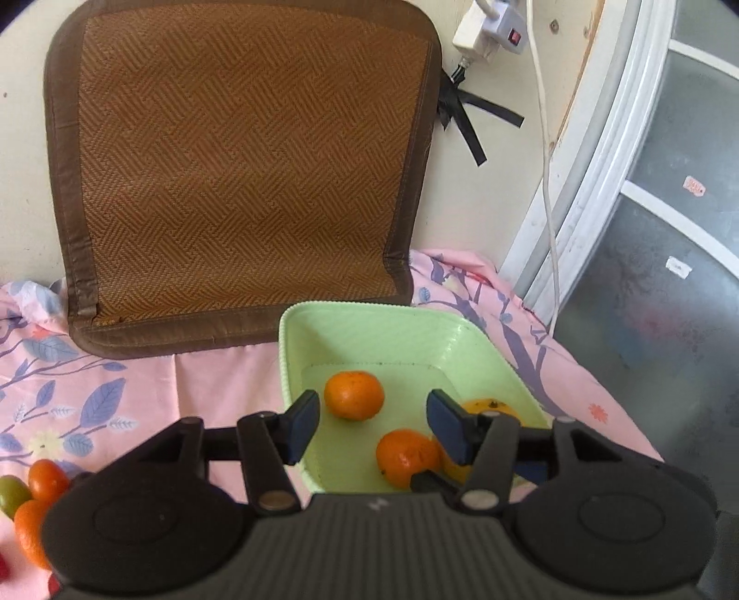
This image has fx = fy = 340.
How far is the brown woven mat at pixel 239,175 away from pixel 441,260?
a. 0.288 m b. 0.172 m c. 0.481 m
a
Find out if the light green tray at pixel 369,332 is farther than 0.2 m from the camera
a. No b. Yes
b
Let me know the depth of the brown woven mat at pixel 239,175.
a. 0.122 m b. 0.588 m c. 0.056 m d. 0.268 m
d
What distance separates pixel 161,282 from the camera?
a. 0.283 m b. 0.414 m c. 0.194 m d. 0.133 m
a
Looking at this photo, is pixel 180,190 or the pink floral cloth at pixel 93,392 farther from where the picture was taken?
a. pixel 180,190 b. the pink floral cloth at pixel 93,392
a
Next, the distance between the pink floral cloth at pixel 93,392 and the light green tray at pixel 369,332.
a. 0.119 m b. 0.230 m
b
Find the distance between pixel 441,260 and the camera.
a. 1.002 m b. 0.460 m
b
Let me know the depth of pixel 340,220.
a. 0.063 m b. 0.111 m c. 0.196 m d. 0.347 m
d
